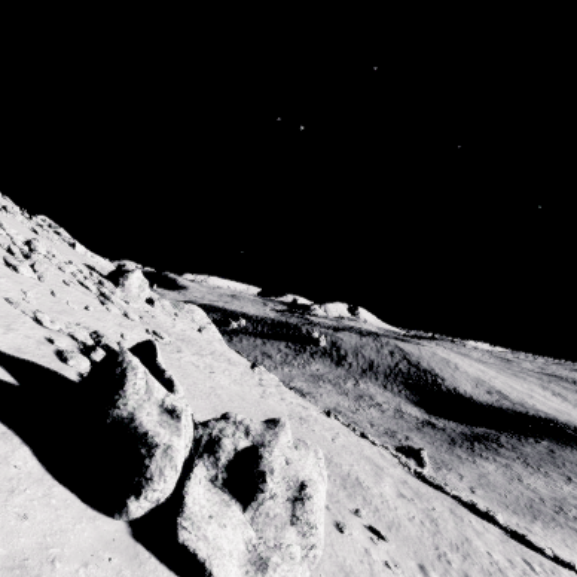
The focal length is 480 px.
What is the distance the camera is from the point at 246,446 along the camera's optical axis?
36.1 feet

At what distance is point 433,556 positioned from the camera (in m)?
17.0

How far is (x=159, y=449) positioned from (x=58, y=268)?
66.9 ft

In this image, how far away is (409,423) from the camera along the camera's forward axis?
8025cm

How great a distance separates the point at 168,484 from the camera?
30.1ft

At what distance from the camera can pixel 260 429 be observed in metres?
11.6

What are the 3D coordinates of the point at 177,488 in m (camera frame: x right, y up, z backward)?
(-2.18, -3.88, -9.58)

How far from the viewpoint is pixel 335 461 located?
22130 mm

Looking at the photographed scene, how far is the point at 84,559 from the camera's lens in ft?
24.6

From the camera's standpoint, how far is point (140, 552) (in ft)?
27.4

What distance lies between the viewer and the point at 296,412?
28.7 metres

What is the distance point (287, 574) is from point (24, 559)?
4.80 metres

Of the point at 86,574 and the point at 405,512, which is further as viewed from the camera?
the point at 405,512

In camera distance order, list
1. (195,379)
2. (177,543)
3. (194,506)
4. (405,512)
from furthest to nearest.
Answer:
(195,379) → (405,512) → (194,506) → (177,543)

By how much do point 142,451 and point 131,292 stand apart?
2934cm

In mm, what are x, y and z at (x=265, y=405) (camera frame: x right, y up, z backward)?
(-1285, -6256, -26253)

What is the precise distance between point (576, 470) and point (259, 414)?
196 ft

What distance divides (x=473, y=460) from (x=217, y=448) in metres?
56.9

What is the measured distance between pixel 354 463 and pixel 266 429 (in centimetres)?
1333

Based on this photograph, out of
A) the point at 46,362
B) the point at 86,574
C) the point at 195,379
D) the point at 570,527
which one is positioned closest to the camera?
the point at 86,574

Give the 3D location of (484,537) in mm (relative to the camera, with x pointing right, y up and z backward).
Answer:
(8368, -10641, -21471)

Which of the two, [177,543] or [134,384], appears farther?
[134,384]
